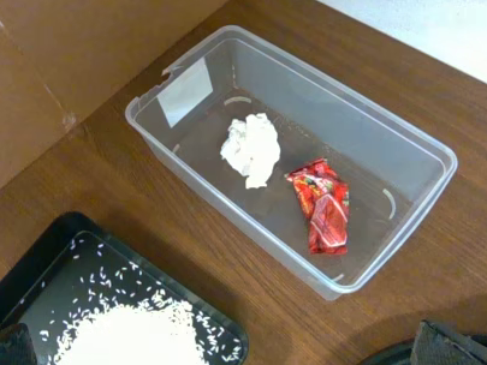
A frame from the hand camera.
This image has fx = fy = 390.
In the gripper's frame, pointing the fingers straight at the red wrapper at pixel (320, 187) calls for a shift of 104 mm right and 105 mm down.
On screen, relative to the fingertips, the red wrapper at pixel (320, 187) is higher.
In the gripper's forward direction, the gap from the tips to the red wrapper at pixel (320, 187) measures 335 mm.
